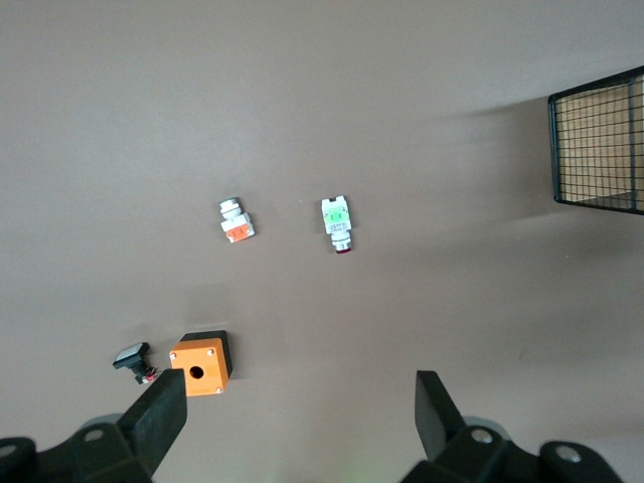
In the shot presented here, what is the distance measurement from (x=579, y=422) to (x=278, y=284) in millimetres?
575

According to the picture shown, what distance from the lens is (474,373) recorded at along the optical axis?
0.656 metres

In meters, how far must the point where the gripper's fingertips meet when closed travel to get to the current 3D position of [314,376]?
0.520

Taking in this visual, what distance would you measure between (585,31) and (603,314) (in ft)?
1.416

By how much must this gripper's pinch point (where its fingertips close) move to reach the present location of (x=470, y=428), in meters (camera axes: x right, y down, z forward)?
(0.051, -0.011, -0.055)

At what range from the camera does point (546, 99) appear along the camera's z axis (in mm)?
563

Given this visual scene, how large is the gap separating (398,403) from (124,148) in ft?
1.983

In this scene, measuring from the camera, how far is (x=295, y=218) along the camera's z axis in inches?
23.76

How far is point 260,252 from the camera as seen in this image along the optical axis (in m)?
0.615

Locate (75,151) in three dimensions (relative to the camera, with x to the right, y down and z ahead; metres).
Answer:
(-0.377, -0.143, 0.584)

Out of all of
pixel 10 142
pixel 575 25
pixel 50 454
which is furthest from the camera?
pixel 10 142

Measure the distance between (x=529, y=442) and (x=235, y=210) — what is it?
64.3 centimetres

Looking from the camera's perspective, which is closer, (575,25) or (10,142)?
(575,25)

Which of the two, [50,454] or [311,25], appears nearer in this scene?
[50,454]

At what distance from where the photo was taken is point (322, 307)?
2.077 ft

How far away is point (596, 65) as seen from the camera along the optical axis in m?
0.553

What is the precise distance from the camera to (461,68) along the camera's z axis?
55.6 centimetres

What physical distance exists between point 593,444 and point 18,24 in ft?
3.704

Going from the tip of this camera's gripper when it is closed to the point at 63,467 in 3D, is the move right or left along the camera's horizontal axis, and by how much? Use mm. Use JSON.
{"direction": "left", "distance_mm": 56}

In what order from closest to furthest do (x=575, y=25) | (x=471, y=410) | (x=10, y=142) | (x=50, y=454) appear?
(x=50, y=454) → (x=575, y=25) → (x=10, y=142) → (x=471, y=410)

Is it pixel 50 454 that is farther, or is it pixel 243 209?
pixel 243 209

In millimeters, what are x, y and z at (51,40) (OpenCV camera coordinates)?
(-390, -292, 552)

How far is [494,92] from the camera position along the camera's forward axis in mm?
562

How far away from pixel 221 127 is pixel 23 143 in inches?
11.88

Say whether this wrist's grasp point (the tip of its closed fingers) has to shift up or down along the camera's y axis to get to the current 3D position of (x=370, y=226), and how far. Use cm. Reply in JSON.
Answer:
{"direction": "up", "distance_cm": 9.1}

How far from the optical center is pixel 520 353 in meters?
0.647

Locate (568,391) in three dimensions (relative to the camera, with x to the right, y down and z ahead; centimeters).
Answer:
(41.6, 25.0, 66.1)
